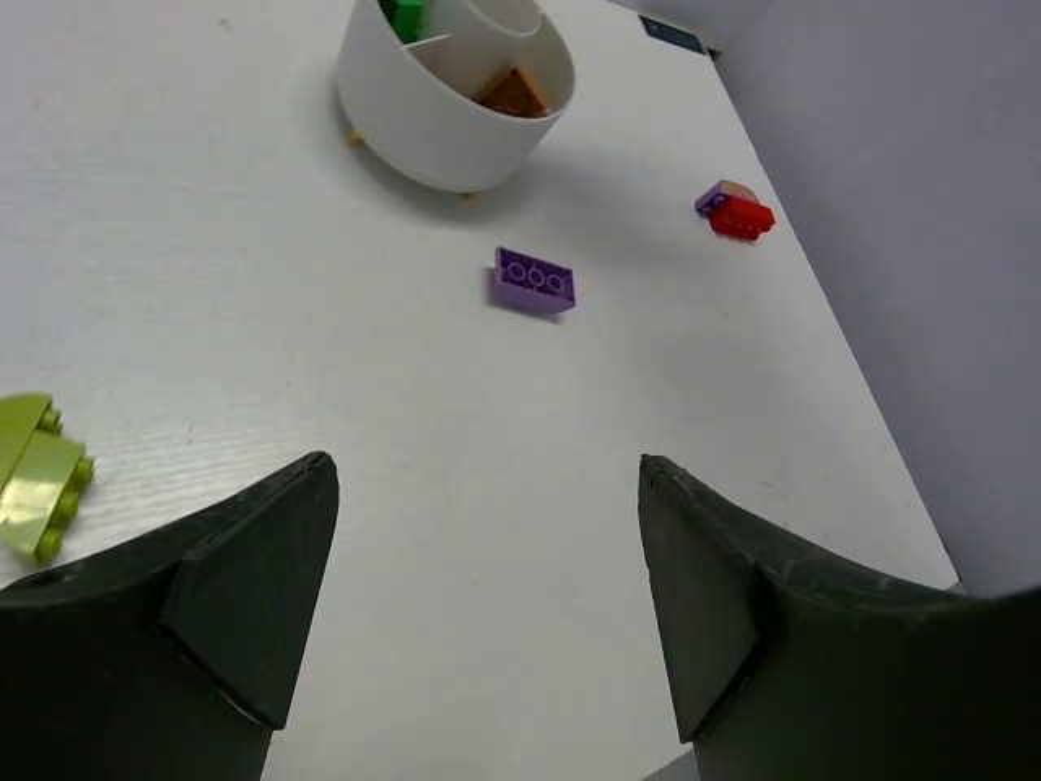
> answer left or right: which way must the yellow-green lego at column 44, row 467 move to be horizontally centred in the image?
right
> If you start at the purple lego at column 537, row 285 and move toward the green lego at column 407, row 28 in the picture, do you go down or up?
up
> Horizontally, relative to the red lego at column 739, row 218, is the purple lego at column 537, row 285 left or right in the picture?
left
